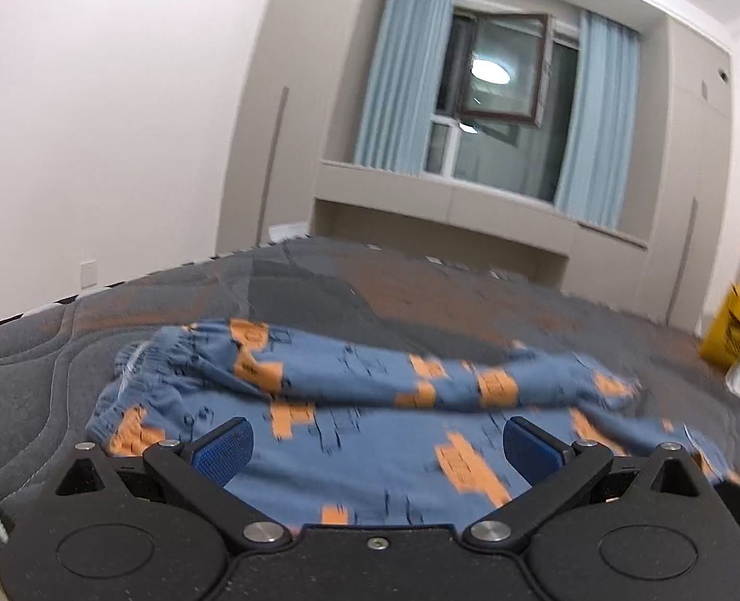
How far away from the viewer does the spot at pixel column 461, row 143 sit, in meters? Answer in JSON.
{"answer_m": 2.458}
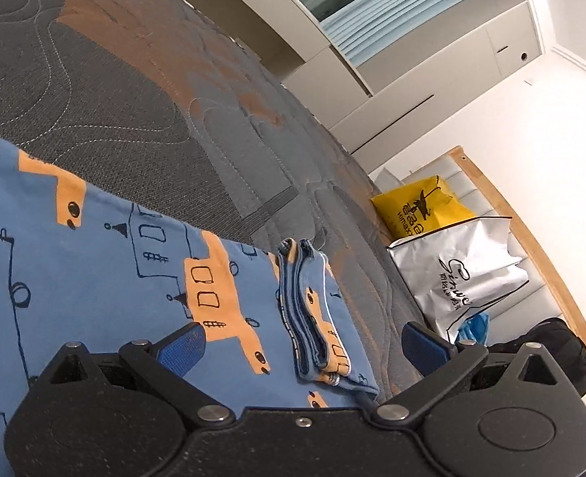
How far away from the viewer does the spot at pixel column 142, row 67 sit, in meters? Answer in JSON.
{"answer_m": 0.294}
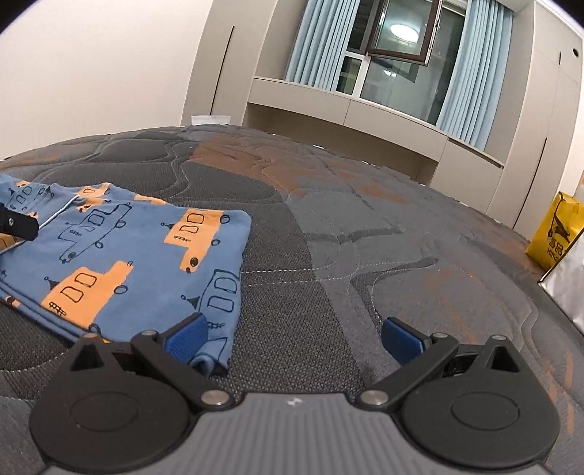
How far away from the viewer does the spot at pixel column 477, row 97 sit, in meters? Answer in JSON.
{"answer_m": 1.573}
